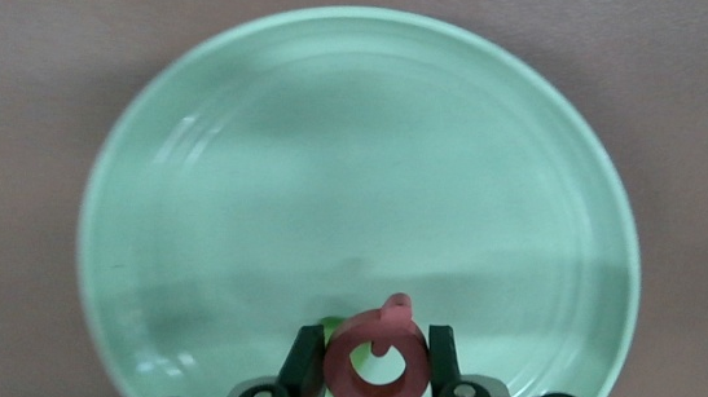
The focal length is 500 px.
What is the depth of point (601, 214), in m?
0.169
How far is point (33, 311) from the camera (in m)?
0.213
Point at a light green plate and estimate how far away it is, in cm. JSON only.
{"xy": [329, 160], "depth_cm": 18.6}
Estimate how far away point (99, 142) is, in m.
0.194
